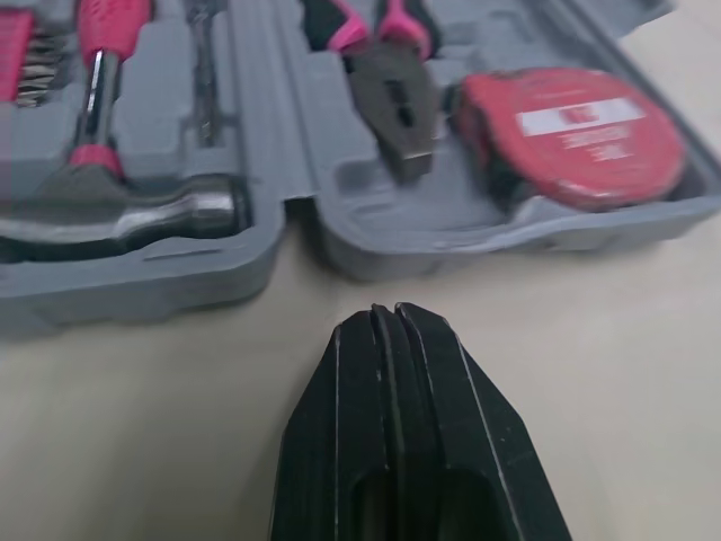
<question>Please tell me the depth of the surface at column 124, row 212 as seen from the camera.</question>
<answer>Roughly 0.102 m</answer>
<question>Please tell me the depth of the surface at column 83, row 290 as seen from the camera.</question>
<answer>Roughly 0.092 m</answer>
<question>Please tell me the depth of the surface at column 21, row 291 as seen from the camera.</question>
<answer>Roughly 0.089 m</answer>
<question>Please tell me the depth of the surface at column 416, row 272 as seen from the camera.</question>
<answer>Roughly 0.116 m</answer>
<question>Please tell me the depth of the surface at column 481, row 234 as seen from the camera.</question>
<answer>Roughly 0.110 m</answer>
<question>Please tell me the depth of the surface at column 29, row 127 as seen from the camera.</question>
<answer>Roughly 0.116 m</answer>
